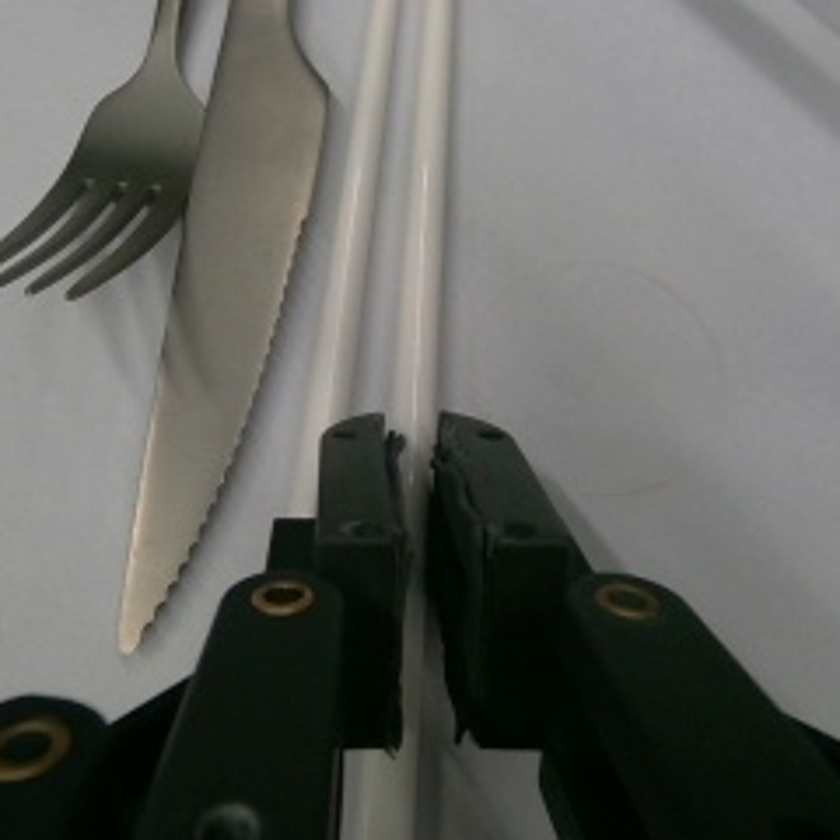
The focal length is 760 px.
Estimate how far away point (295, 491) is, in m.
0.111
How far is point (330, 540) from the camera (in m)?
0.072
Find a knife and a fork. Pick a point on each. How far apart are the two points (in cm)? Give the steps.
Knife: at (267, 103), depth ≈ 13.2 cm
Fork: at (127, 169), depth ≈ 13.0 cm
Offset in the image plane ≈ 2.7 cm
Depth offset = 13.2 - 13.0 = 0.2 cm
Distance = √(offset in the image plane² + depth offset²) = √(2.7² + 0.2²) = 2.7 cm
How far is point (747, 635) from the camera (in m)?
0.104
